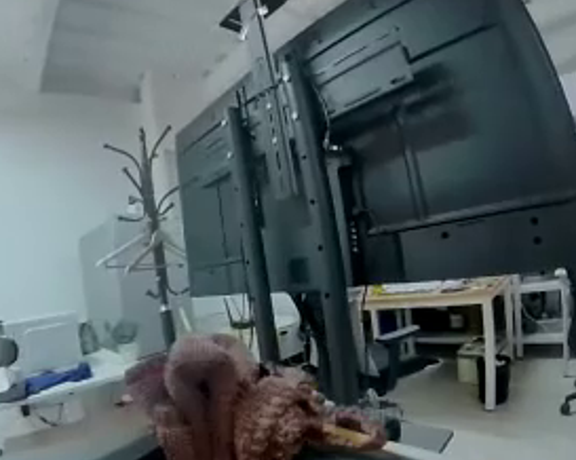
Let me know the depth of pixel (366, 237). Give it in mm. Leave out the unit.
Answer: 686
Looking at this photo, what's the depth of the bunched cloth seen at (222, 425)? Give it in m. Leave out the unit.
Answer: 0.076
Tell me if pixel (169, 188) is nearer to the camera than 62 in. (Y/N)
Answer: N.
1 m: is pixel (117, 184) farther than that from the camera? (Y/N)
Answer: Y.
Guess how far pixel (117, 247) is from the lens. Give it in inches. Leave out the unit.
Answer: 62.1
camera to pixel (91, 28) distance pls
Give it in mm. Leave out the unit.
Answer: 1783
